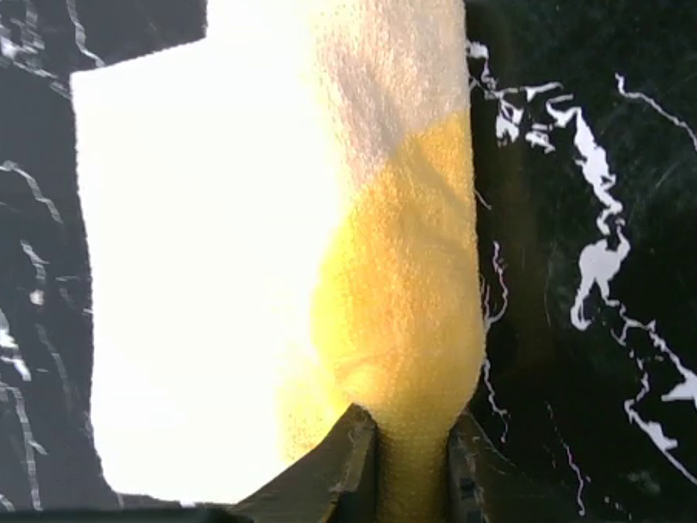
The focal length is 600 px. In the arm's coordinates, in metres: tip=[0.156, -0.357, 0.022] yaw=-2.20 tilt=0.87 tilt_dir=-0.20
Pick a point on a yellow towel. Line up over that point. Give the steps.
Yellow towel: at (390, 275)
Spot straight below the gripper: (439, 411)
Gap right in the image: about 0.009 m, ignoring height (the point only appears left of the landing spot because of the viewpoint)
Gap up in the image: about 0.035 m
Image right, in the arm's axes = (cos(yaw), sin(yaw)) = (cos(-2.20), sin(-2.20)) = (-0.589, -0.808)
Image up, in the arm's axes = (-sin(yaw), cos(yaw)) = (0.808, -0.589)
Move = gap right * image right + gap up * image up = 0.009 * (-0.589, -0.808) + 0.035 * (0.808, -0.589) = (0.023, -0.028) m
New position = tip + move = (0.156, -0.357) + (0.023, -0.028) = (0.179, -0.385) m
Distance to move = sqrt(0.023^2 + (-0.028)^2) = 0.036 m
Lined up to begin with (within 0.02 m)? 0.036 >= 0.02, so no
